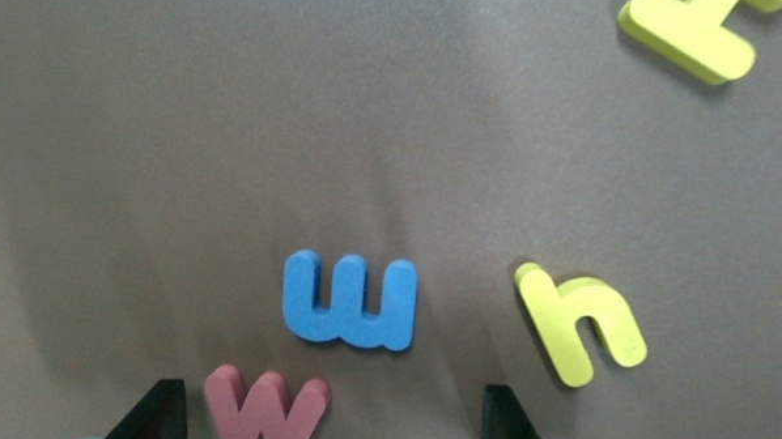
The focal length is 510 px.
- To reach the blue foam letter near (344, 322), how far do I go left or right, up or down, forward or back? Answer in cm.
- 0.4 cm right, 3.6 cm up and 2.4 cm back to get there.
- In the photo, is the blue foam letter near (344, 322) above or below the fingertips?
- The blue foam letter near (344, 322) appears above the fingertips in the photo.
